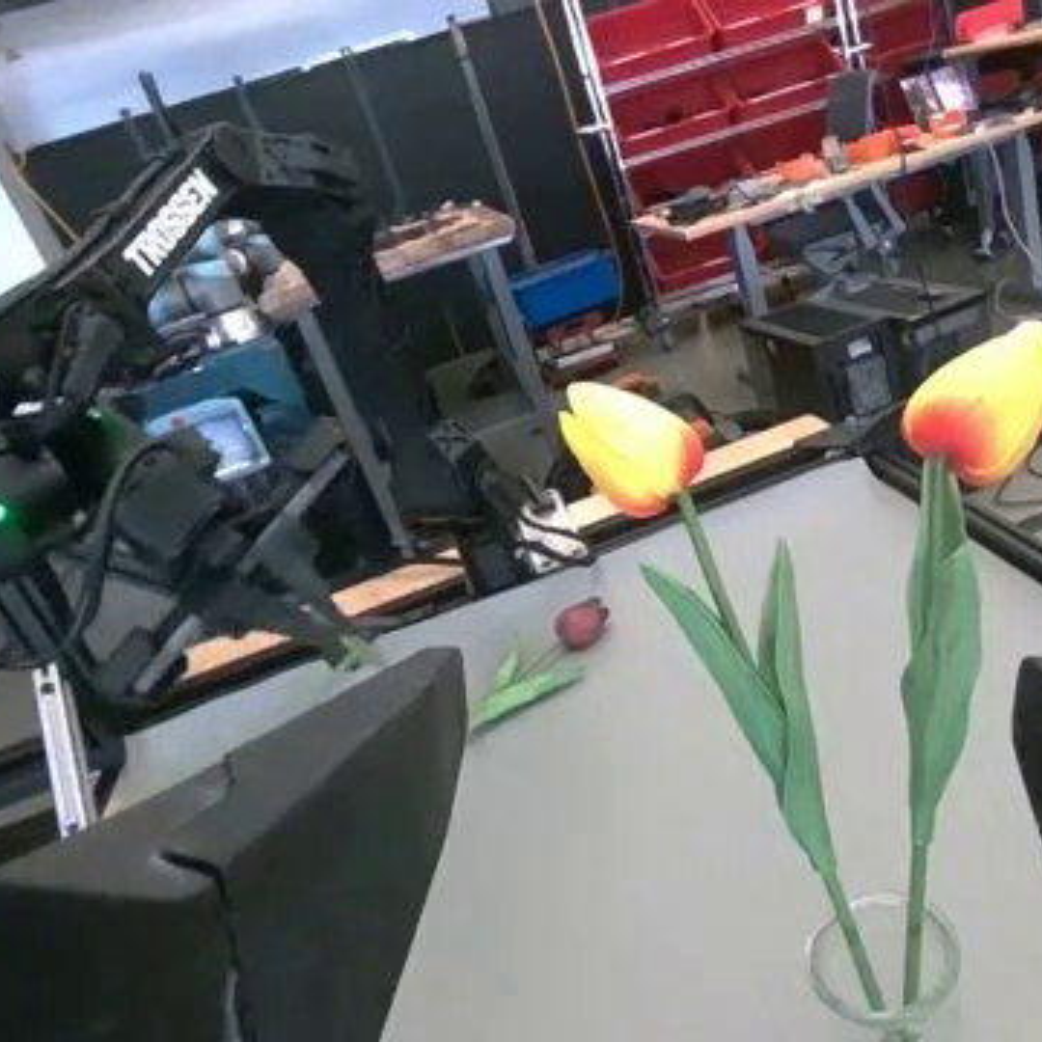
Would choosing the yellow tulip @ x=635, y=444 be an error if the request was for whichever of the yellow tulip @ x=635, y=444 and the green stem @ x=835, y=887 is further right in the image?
yes
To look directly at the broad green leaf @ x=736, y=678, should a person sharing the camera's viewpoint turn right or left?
right
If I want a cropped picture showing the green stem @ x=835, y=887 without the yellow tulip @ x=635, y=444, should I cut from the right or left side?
left
